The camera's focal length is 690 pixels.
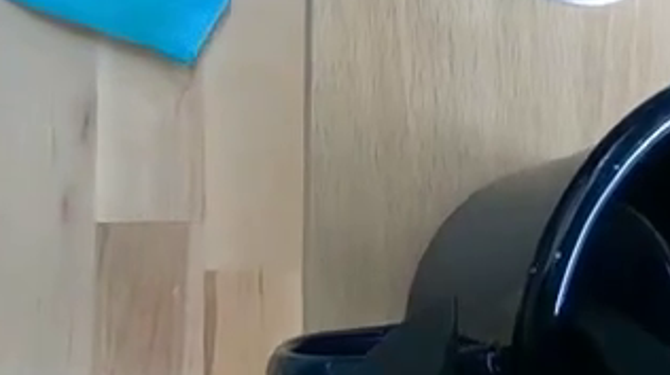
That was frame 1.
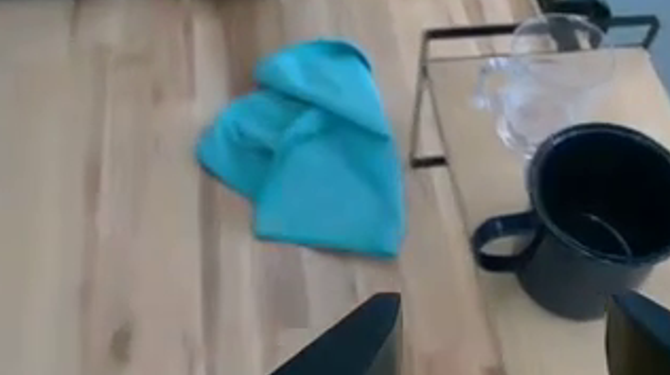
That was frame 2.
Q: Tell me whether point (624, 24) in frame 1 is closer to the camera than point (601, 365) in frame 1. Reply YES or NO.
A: NO.
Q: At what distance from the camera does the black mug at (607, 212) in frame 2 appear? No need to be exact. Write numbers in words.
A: Forty-four centimetres.
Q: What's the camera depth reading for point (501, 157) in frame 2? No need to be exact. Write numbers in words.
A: Fifty-one centimetres.
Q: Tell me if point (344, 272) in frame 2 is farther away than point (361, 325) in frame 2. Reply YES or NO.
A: YES.
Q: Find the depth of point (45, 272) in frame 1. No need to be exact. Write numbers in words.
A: Thirty-one centimetres.
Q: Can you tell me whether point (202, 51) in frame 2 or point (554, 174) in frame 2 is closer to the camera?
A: Point (554, 174) in frame 2.
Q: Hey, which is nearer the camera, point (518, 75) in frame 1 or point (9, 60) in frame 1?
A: Point (518, 75) in frame 1.
